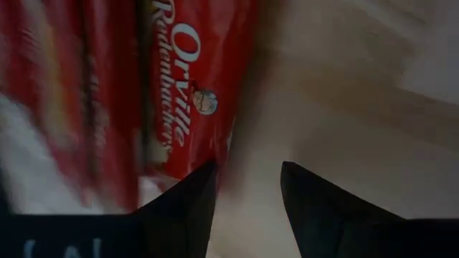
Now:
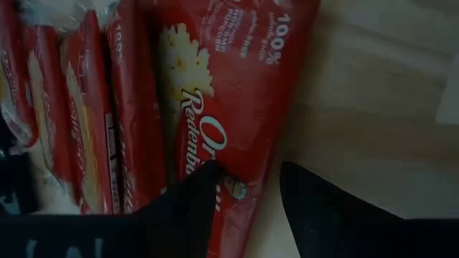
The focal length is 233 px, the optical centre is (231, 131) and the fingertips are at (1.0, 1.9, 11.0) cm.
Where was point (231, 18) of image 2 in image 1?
out of view
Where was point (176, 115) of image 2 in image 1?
[146, 35]
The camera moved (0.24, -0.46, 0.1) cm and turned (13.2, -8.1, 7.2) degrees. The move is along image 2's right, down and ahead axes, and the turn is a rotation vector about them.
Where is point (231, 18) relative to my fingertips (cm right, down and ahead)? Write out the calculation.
In image 1: out of view, so can't triangulate
Estimated depth ≈ 9.0 cm
Right of the camera = (x - centre x) × depth / focal length = (231 - 231) × 9.0 / 233 = 0.0 cm
Down from the camera = (y - centre y) × depth / focal length = (18 - 131) × 9.0 / 233 = -4.4 cm
Offset = (right, down, depth) - fingertips = (0.0, -4.4, 9.0) - (1.0, 1.9, 11.0) = (-1.0, -6.3, -2.0) cm
Would closing now pinch that exact spot? no
